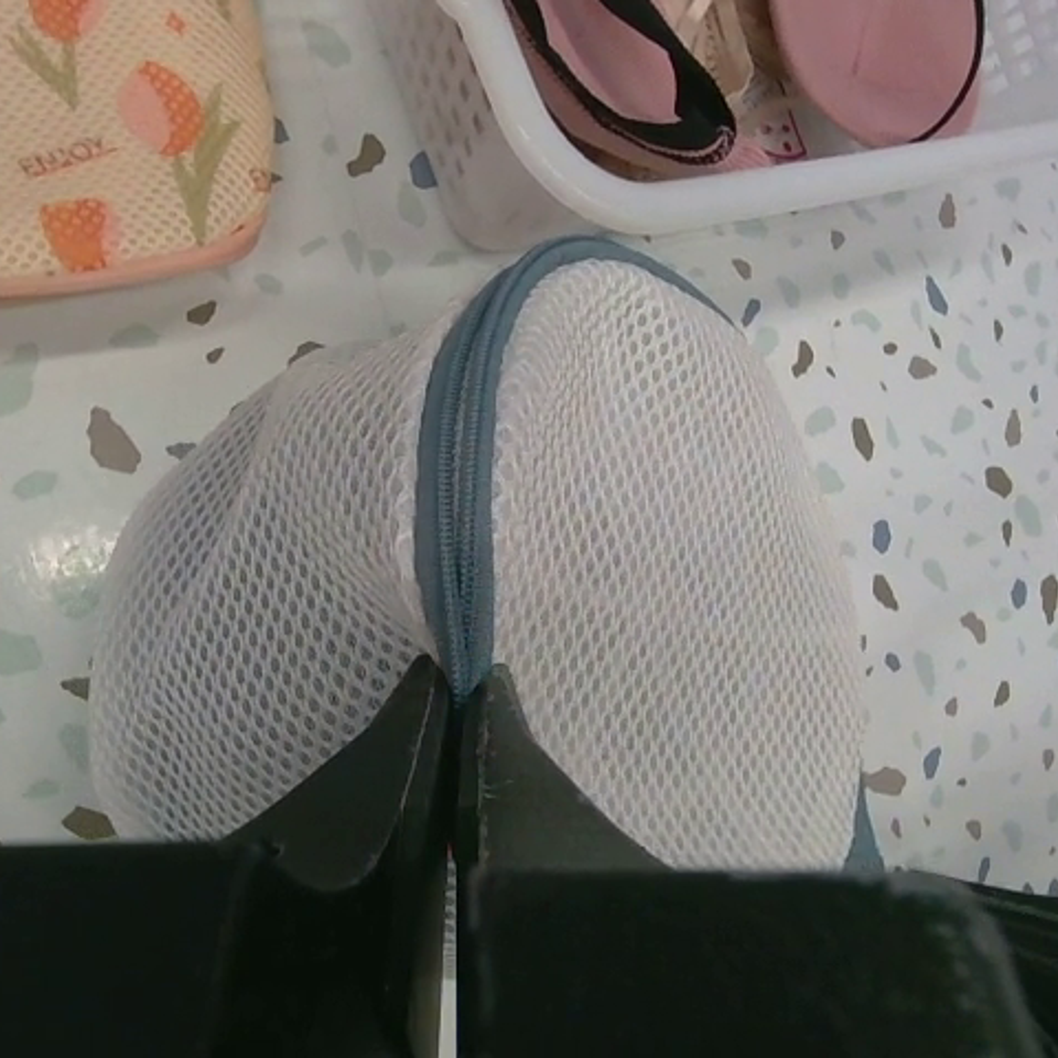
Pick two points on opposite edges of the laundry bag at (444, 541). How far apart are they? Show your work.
True span ~ 16.7 cm
Endpoints: (129, 524), (840, 563)
Span in the image = sqrt((840 - 129)**2 + (563 - 524)**2) = 712 px
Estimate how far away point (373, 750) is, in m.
0.099
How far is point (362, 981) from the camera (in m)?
0.053
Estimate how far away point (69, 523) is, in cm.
24.1
